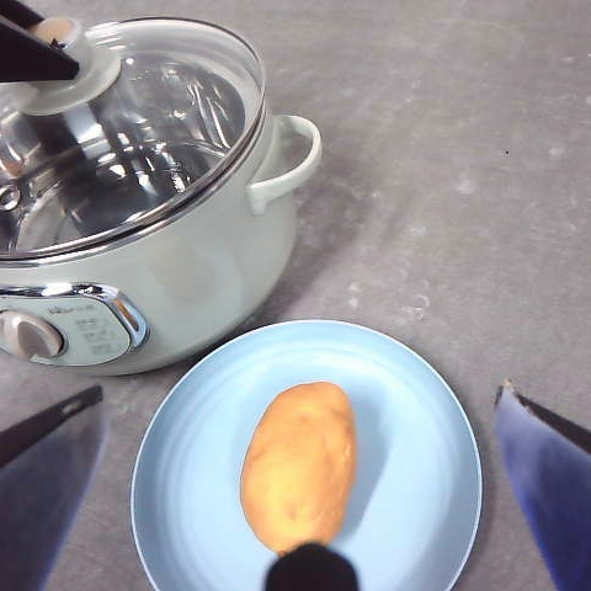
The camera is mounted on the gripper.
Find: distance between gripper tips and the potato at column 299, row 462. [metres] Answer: 0.163
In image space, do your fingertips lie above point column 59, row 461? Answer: yep
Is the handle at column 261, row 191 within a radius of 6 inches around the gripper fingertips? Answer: nope
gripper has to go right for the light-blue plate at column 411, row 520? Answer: yep
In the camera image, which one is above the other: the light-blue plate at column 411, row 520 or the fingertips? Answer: the fingertips
